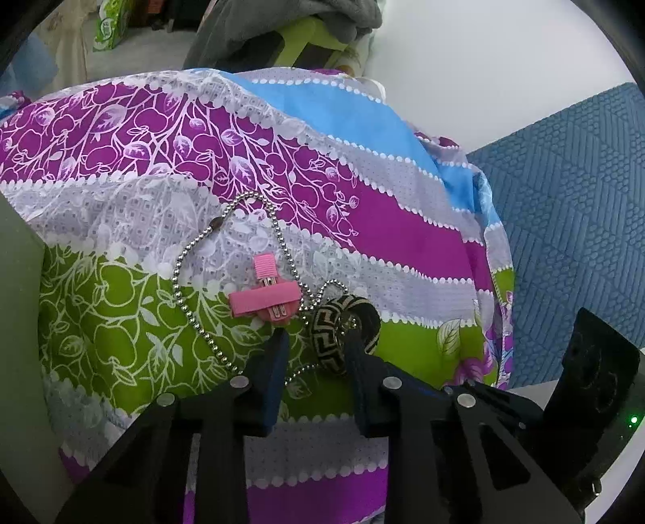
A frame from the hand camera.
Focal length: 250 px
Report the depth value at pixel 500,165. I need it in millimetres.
Maybe 261 millimetres.

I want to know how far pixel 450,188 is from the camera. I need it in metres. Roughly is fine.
Somewhere near 0.29 metres.

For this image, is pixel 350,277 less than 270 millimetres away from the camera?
Yes.

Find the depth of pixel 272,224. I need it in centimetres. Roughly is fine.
That's 15 centimetres.

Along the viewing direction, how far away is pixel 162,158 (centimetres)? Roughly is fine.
The camera is 10 centimetres from pixel 162,158.

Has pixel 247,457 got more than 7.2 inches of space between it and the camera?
No.

